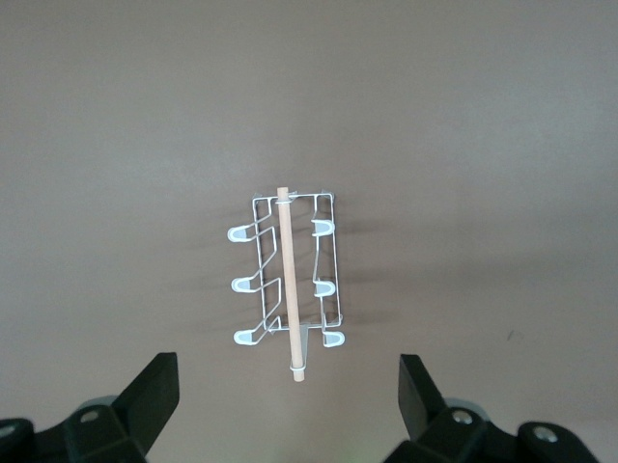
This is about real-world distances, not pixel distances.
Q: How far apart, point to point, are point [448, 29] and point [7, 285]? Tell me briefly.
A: Around 871 mm.
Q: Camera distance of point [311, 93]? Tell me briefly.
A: 610 mm or so.
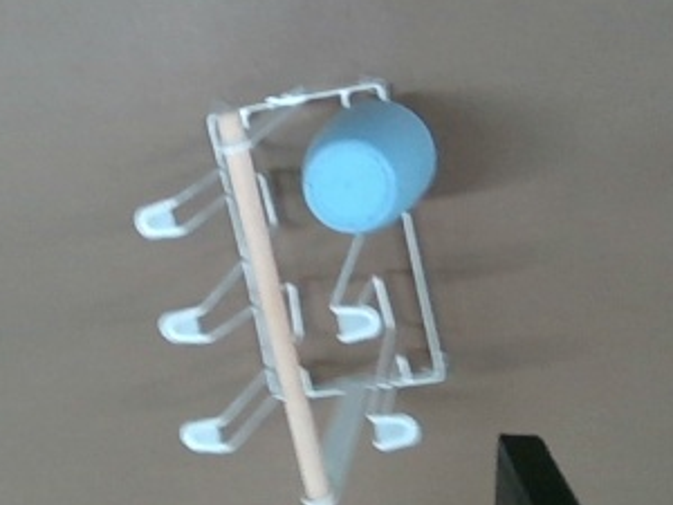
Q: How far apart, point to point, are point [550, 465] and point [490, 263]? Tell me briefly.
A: Around 514 mm.
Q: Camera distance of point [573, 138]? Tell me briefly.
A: 615 mm or so.
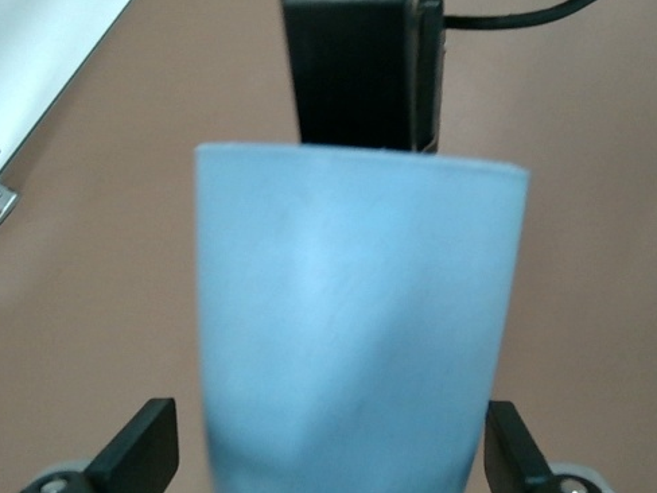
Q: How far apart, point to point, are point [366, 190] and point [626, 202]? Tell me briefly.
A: Around 579 mm.
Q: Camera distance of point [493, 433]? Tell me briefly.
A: 138 mm or so.
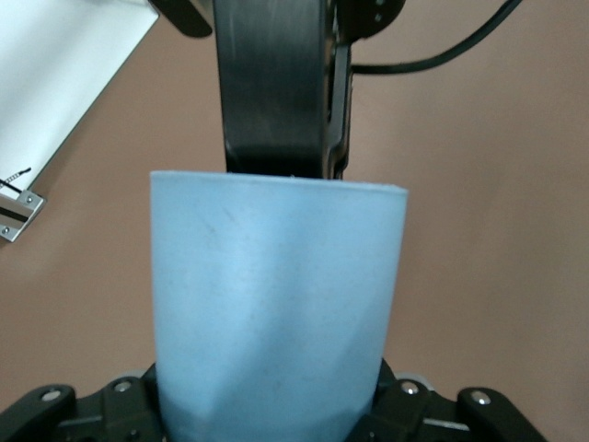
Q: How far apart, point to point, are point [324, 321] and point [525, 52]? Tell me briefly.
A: Around 789 mm.
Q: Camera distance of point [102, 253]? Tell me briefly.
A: 557 mm or so.
